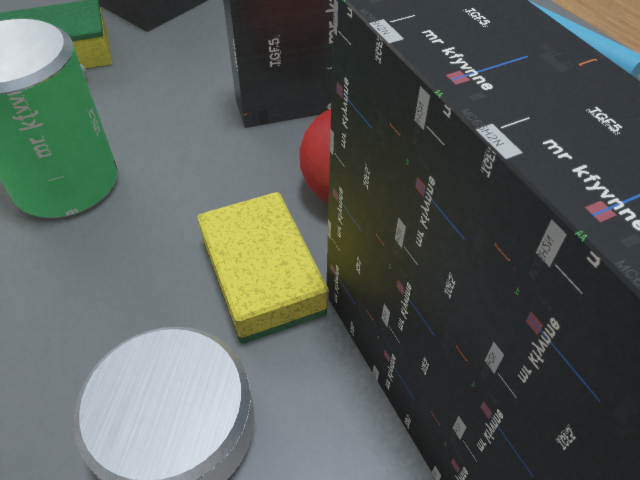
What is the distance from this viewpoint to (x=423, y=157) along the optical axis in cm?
19.3

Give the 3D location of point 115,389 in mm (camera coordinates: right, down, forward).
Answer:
(-100, 73, 286)

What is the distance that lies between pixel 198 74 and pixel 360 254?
0.990ft

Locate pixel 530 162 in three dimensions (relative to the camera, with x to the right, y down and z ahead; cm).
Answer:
(5.6, -2.0, 15.4)

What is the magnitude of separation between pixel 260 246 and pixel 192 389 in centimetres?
10.0

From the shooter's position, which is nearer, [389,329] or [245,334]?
[389,329]

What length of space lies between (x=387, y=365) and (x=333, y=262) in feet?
0.209

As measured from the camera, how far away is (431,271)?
0.711 feet

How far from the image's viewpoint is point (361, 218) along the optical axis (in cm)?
26.3

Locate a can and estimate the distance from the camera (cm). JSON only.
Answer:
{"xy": [165, 409], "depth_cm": 27.9}

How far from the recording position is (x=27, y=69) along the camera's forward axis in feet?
1.070

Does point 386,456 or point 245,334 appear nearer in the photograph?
point 386,456

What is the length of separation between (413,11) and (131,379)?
21.3 centimetres

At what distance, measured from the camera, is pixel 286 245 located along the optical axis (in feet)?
1.157

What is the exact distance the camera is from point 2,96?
32.1 centimetres

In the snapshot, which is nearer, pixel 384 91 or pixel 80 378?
pixel 384 91

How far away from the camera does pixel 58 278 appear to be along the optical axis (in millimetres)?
370

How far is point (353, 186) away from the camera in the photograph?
259mm
